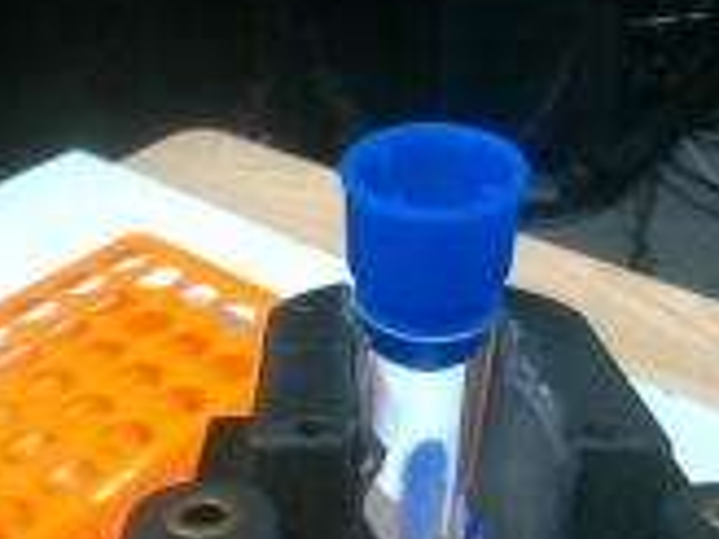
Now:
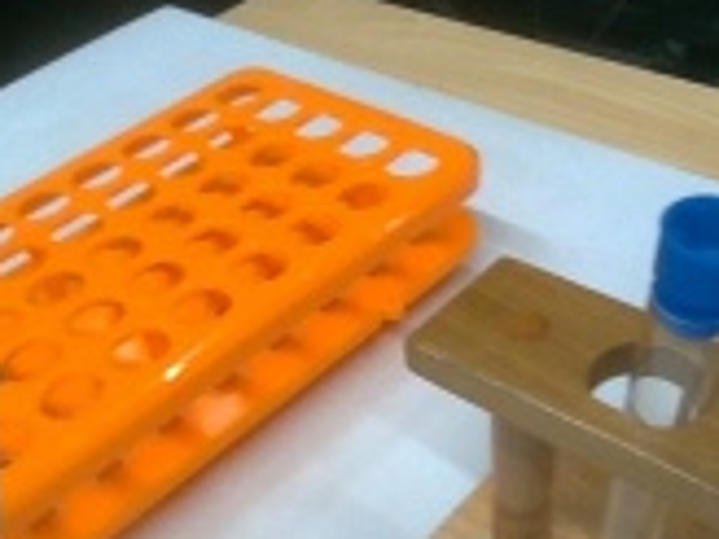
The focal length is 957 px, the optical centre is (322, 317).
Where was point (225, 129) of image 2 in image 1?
[109, 293]
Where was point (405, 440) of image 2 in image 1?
out of view
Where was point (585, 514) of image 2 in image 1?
out of view
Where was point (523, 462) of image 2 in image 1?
out of view
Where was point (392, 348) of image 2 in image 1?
hidden
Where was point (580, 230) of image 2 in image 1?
hidden
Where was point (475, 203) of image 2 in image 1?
hidden
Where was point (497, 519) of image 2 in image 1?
out of view
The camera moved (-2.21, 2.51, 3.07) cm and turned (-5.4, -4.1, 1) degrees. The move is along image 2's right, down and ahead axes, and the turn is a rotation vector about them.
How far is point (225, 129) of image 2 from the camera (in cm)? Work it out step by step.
In image 1: (109, 293)
Lens distortion: small
Without the rotation = (109, 293) rotated by (5.4, 4.1, -1) degrees = (178, 206)
Parallax in y = 206 − 129 = 77 px
Pixels from centre = 206 − 317 = -111 px
Depth = (focal length × move down − pixels from centre × move ahead) / parallax = (957 × 2.51 − (-111) × 3.07) / 77 = (2402.07 − (-340.77)) / 77 = 2742.84 / 77 = 35.6 cm
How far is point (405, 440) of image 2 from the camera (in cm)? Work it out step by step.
In image 1: out of view, so can't triangulate
Depth ≈ 28.8 cm
